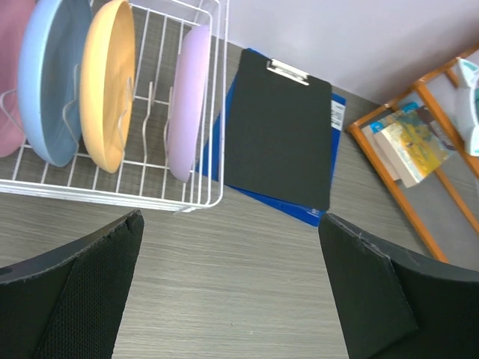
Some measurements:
### Would the centre of the photo get closer to the blue plate near (58, 24) if the blue plate near (58, 24) were nudged slightly leftward?
no

### If this photo were cut into a left photo and a right photo, which one, right or left, would the blue plate near (58, 24) mostly fit into?
left

